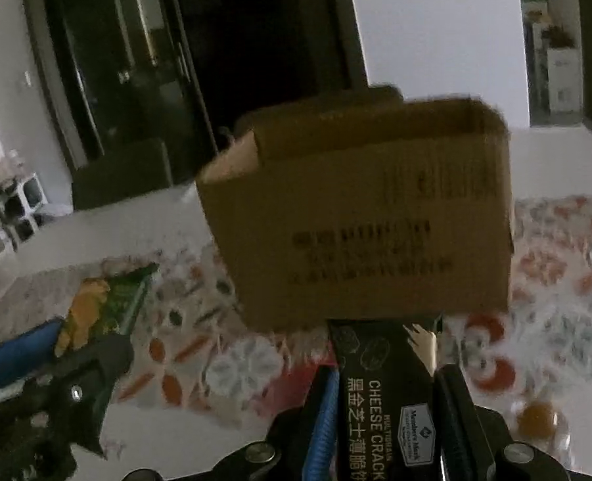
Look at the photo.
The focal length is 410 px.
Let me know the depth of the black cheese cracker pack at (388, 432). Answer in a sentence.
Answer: The black cheese cracker pack at (388, 432) is at a depth of 10.2 centimetres.
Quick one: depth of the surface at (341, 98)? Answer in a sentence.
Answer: The camera is separated from the surface at (341, 98) by 79.1 centimetres.
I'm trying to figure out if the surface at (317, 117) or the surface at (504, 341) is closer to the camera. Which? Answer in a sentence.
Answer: Measured from the camera, the closer of the surface at (317, 117) and the surface at (504, 341) is the surface at (504, 341).
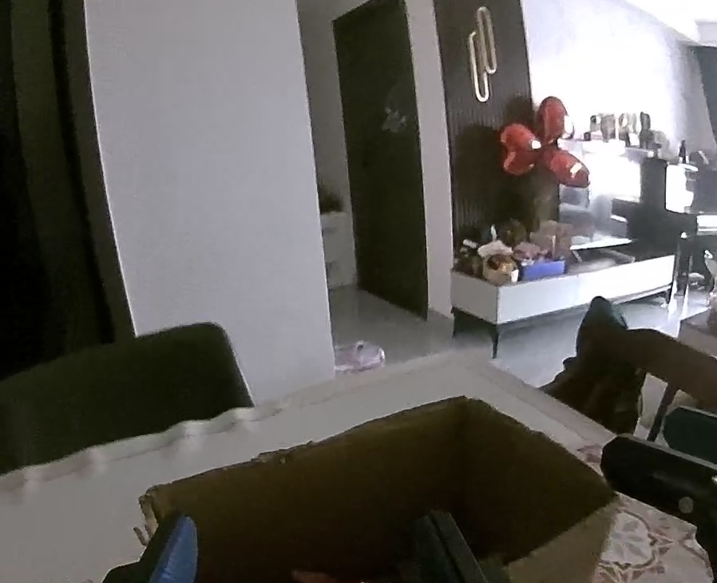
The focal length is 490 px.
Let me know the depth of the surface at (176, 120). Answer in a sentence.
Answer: The surface at (176, 120) is at a depth of 121.7 centimetres.
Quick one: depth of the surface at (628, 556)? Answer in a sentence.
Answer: The camera is separated from the surface at (628, 556) by 34.4 centimetres.
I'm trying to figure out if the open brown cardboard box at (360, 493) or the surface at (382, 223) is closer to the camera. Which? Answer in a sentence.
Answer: Measured from the camera, the closer of the open brown cardboard box at (360, 493) and the surface at (382, 223) is the open brown cardboard box at (360, 493).
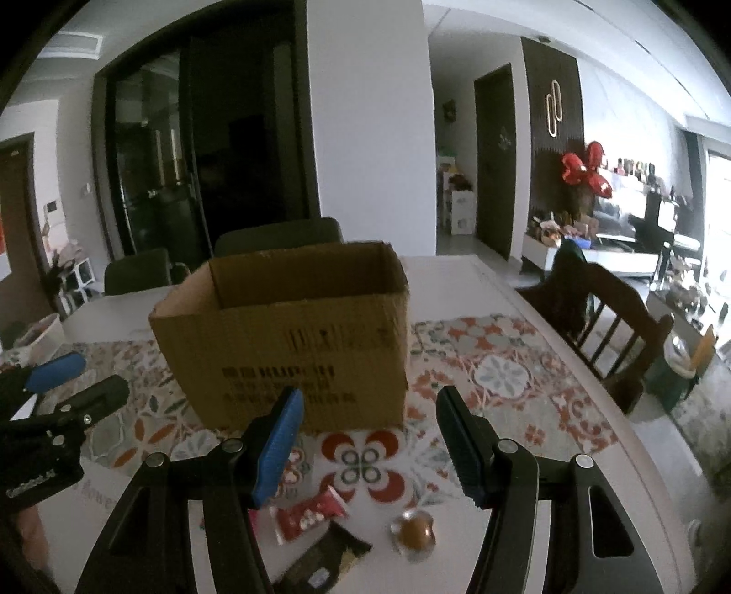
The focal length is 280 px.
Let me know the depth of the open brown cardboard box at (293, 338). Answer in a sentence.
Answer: The open brown cardboard box at (293, 338) is at a depth of 20.8 centimetres.
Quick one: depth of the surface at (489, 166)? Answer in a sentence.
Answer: The camera is separated from the surface at (489, 166) by 271.8 centimetres.
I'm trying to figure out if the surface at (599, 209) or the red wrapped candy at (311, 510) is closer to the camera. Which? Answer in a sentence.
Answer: Measured from the camera, the closer of the surface at (599, 209) and the red wrapped candy at (311, 510) is the red wrapped candy at (311, 510).
